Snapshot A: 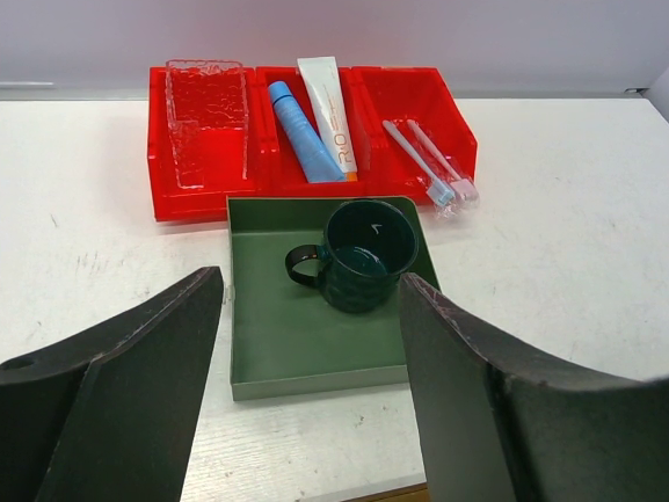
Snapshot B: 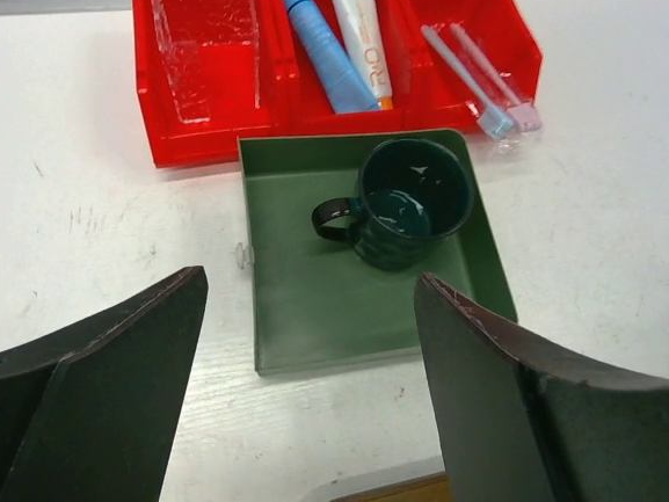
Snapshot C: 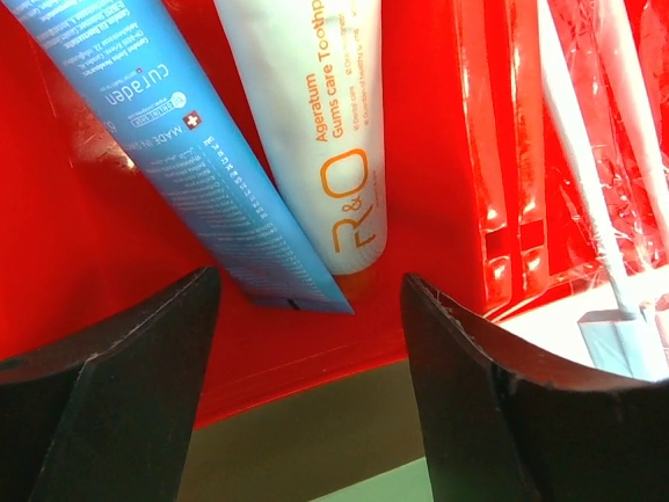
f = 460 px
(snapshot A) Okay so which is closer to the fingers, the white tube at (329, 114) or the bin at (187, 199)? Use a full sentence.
Measured against the white tube at (329, 114) and the bin at (187, 199), the gripper tips sit closer to the bin.
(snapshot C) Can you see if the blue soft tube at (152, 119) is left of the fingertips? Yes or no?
Yes
